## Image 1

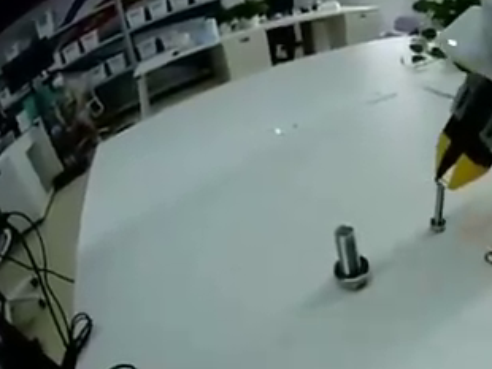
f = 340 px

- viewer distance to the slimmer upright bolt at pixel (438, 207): 32.6 centimeters
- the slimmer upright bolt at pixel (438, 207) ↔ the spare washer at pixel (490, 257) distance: 8.2 centimeters
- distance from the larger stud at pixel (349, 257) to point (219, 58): 328.7 centimeters
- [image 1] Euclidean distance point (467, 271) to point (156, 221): 46.2 centimeters
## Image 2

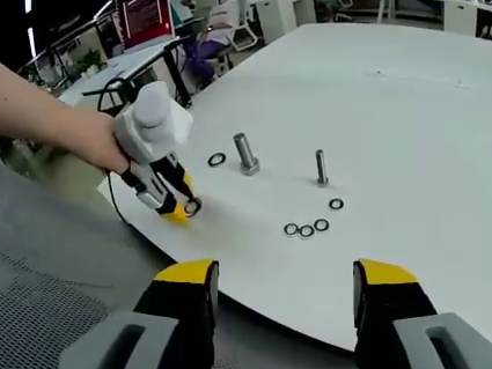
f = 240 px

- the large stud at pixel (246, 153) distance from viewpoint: 37.0 centimeters
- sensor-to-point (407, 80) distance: 44.7 centimeters
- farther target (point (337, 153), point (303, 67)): point (303, 67)
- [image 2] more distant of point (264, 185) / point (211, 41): point (211, 41)
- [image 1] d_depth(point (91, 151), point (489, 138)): 390.4 centimeters
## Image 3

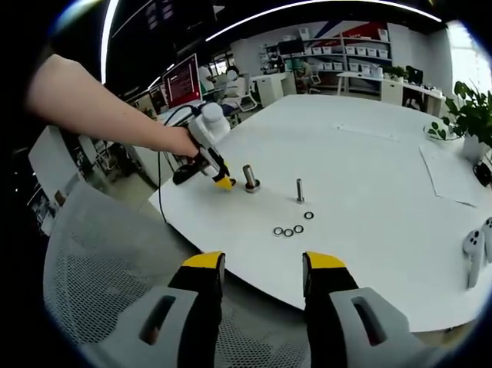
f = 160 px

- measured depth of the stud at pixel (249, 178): 37.1 centimeters
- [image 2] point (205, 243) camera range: 32.7 centimeters
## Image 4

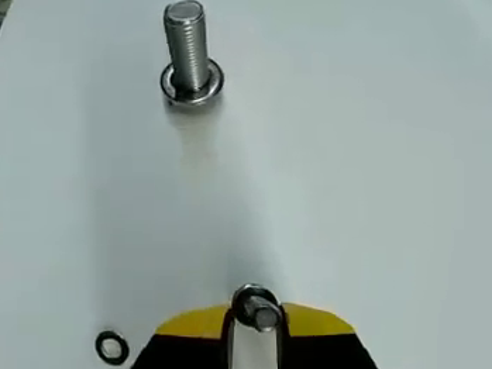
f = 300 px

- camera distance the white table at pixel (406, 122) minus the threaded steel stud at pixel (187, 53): 4.6 centimeters
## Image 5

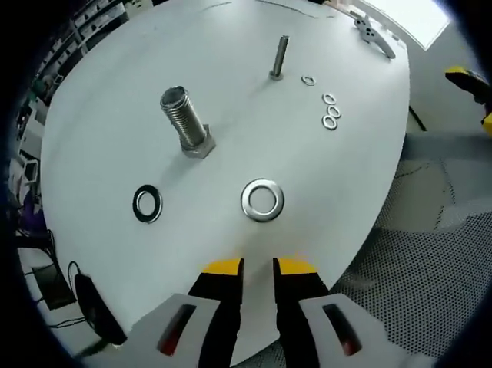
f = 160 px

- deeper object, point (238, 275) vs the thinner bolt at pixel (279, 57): the thinner bolt at pixel (279, 57)
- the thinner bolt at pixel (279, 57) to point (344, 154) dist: 12.6 centimeters
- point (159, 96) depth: 15.1 centimeters
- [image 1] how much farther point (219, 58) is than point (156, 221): 271.5 centimeters
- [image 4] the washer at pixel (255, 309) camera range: 12.0 centimeters
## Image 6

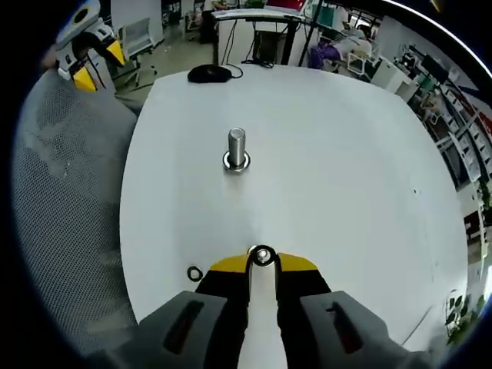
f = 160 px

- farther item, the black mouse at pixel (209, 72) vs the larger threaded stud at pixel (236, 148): the black mouse
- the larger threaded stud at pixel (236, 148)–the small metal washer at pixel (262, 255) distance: 11.8 centimeters
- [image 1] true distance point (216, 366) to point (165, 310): 11.0 centimeters
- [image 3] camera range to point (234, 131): 73.6 centimeters
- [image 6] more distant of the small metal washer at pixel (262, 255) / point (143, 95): point (143, 95)
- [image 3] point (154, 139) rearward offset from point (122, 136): 4.6 centimeters
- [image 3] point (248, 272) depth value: 24.4 centimeters
